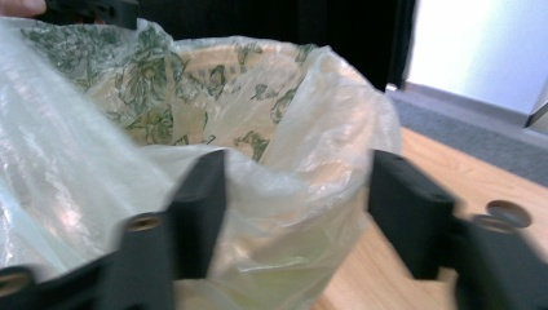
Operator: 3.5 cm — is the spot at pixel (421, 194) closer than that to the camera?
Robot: No
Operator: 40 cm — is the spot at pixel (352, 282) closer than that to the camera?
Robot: Yes
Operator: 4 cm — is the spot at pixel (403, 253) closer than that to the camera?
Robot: No
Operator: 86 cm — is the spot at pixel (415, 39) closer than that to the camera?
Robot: No
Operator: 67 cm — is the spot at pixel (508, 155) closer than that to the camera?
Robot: No
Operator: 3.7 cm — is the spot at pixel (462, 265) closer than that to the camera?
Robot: No
